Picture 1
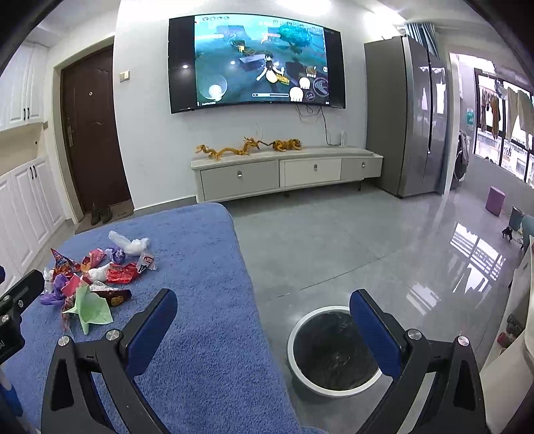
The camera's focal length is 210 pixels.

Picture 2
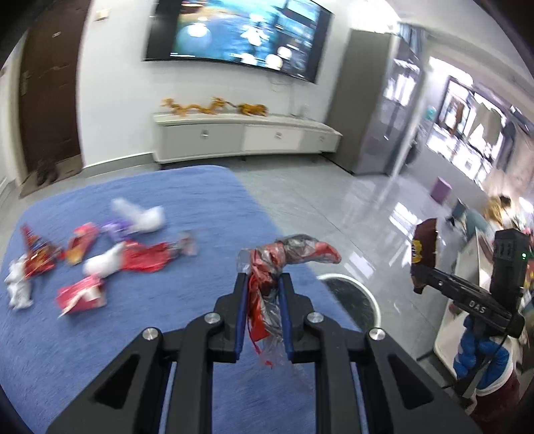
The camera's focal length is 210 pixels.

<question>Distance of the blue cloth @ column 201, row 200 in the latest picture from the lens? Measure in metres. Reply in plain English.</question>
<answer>The distance from the camera to the blue cloth @ column 201, row 200 in the latest picture is 0.39 m.</answer>
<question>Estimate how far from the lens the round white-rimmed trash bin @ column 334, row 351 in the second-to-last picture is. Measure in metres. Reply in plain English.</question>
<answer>The camera is separated from the round white-rimmed trash bin @ column 334, row 351 in the second-to-last picture by 0.54 m.</answer>
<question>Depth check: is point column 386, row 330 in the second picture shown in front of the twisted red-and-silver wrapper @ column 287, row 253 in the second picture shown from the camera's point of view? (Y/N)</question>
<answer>N</answer>
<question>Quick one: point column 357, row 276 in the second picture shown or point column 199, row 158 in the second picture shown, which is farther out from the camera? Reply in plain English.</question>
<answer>Depth comparison of point column 199, row 158 in the second picture shown and point column 357, row 276 in the second picture shown: the farther is point column 199, row 158 in the second picture shown.</answer>
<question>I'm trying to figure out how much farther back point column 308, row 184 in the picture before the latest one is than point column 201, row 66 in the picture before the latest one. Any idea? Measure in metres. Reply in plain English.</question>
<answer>The additional distance from the camera to point column 308, row 184 in the picture before the latest one, beyond point column 201, row 66 in the picture before the latest one, is 0.58 m.</answer>
